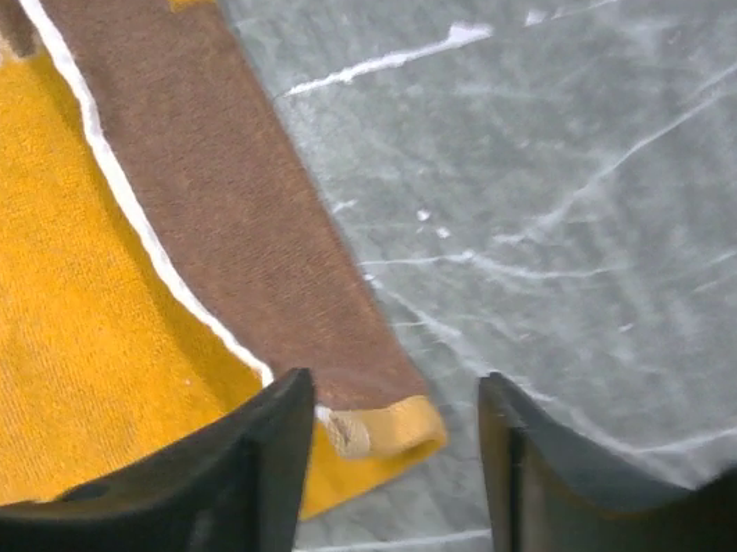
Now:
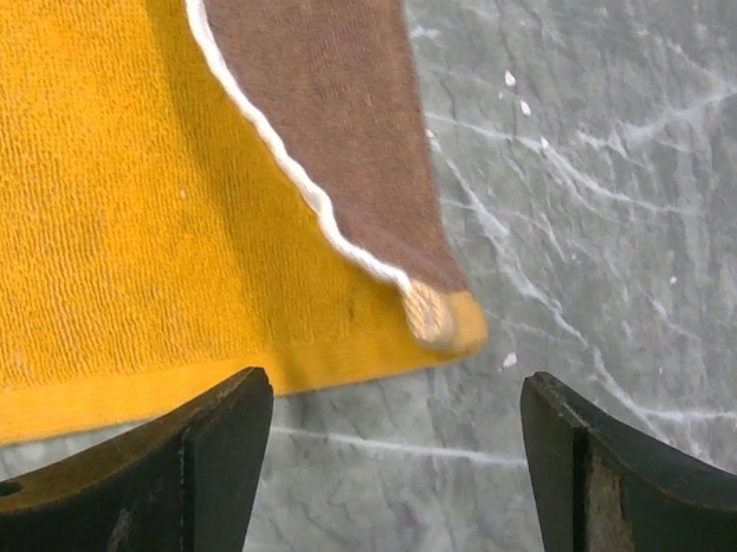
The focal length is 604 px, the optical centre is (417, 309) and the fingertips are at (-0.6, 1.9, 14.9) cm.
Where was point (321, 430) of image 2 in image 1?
[345, 543]
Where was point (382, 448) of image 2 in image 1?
[403, 546]
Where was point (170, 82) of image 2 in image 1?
[161, 304]
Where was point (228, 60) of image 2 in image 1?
[189, 282]
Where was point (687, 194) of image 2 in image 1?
[611, 254]
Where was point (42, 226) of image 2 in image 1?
[89, 436]
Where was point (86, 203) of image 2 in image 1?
[118, 409]
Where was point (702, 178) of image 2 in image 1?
[620, 236]
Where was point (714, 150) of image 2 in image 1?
[622, 211]
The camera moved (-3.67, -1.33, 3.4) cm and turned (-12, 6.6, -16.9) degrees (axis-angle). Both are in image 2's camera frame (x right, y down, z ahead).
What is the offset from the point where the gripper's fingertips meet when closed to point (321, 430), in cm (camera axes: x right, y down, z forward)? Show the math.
Same point in image 1: (345, 543)
Lens distortion: small
With the camera's turn undone = (345, 543) rotated by (12, -6.6, 16.9) degrees = (234, 373)
Parallax in x = 234 - 321 = -87 px
Pixels from centre = 234 - 417 = -183 px
Depth = (focal length * move right - pixels from centre * move ahead) / parallax = (604 * (-3.67) - (-183) * 3.4) / (-87) = (-2216.68 - (-622.2)) / (-87) = -1594.48 / (-87) = 18.3 cm
Right of the camera = (x - centre x) * depth / focal length = (321 - 417) * 18.3 / 604 = -2.9 cm
Down from the camera = (y - centre y) * depth / focal length = (430 - 309) * 18.3 / 604 = 3.7 cm
Offset = (right, down, depth) - fingertips = (-2.9, 3.7, 18.3) - (-0.6, 1.9, 14.9) = (-2.3, 1.8, 3.4) cm
Between the fingers? no
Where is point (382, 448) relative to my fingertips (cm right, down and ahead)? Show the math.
Same point in image 1: (403, 546)
Lens distortion: small
With the camera's turn undone = (403, 546) rotated by (12, -6.6, 16.9) degrees = (289, 390)
Parallax in x = 289 - 382 = -93 px
Pixels from centre = 289 - 417 = -128 px
Depth = (focal length * move right - pixels from centre * move ahead) / parallax = (604 * (-3.67) - (-128) * 3.4) / (-93) = (-2216.68 - (-435.2)) / (-93) = -1781.48 / (-93) = 19.2 cm
Right of the camera = (x - centre x) * depth / focal length = (382 - 417) * 19.2 / 604 = -1.1 cm
Down from the camera = (y - centre y) * depth / focal length = (448 - 309) * 19.2 / 604 = 4.4 cm
Offset = (right, down, depth) - fingertips = (-1.1, 4.4, 19.2) - (-0.6, 1.9, 14.9) = (-0.5, 2.5, 4.3) cm
Between the fingers? no
